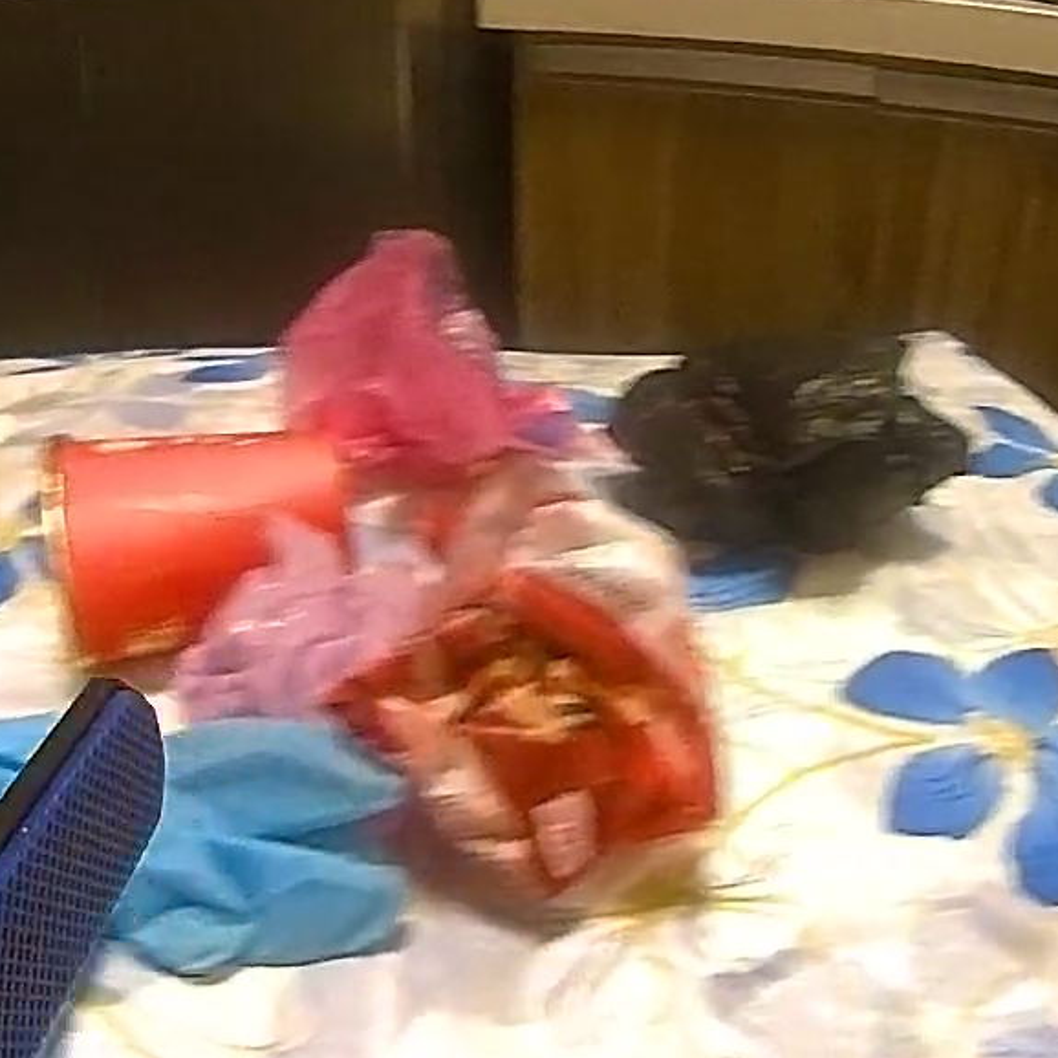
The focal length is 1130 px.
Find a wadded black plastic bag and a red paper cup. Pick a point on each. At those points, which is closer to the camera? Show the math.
Wadded black plastic bag: pixel (789, 432), depth ≈ 33.5 cm
Red paper cup: pixel (185, 537), depth ≈ 28.3 cm
Compare the depths: 28.3 < 33.5
Closer: red paper cup
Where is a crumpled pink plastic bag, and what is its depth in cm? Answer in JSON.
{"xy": [399, 359], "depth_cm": 36.6}
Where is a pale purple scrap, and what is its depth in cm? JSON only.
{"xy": [308, 615], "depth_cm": 24.3}
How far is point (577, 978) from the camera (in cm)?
21.3
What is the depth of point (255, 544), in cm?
29.2
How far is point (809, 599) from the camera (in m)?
0.342
